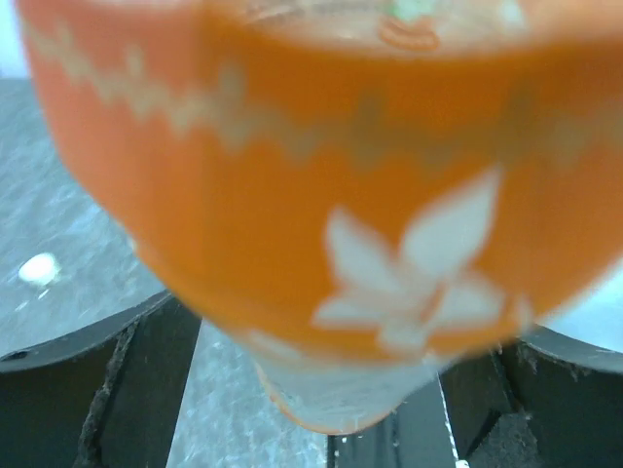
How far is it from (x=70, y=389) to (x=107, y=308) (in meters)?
0.442

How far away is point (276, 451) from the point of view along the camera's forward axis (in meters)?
0.365

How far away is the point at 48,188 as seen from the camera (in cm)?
58.0

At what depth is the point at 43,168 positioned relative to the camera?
608 millimetres

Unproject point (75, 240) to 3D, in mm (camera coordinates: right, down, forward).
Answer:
(-332, 6, 518)

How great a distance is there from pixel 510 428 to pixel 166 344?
0.307ft

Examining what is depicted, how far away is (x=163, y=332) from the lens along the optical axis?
111 mm

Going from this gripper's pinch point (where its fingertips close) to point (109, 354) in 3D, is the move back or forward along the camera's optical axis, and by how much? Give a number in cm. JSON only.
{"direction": "back", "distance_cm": 6.7}

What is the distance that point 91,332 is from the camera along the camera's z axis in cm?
9.2

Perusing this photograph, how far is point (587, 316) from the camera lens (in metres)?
0.447

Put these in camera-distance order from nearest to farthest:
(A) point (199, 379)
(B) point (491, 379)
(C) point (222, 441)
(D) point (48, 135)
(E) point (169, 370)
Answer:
(B) point (491, 379), (E) point (169, 370), (C) point (222, 441), (A) point (199, 379), (D) point (48, 135)

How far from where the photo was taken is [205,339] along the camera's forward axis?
17.06 inches

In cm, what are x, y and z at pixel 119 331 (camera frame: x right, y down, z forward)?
(-4.7, 2.3, 9.0)

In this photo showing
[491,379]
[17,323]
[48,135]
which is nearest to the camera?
[491,379]

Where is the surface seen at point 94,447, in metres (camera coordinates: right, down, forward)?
(-0.046, 0.044, 0.078)

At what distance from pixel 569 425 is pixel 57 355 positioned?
0.319 feet

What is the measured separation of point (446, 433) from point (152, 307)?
0.363 m

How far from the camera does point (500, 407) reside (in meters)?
0.089

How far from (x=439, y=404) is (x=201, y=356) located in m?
0.259

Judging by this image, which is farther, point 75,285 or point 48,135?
point 48,135

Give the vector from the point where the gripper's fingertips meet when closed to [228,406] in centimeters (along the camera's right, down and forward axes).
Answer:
(-9.0, 15.7, 24.1)

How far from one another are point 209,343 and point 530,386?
40.1 centimetres

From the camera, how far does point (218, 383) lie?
404mm

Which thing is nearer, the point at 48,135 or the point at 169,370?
the point at 169,370

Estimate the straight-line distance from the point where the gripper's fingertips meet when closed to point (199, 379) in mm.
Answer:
316

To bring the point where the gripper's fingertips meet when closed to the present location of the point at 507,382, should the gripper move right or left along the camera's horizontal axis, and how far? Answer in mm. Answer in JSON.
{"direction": "right", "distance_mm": 45}

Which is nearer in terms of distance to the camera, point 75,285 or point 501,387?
point 501,387
